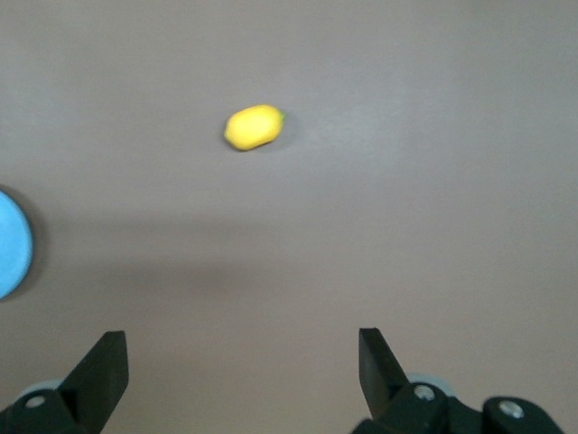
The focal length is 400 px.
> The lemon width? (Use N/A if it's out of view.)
Roughly 0.06 m.
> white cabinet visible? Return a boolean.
False
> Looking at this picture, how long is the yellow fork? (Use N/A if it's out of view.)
N/A
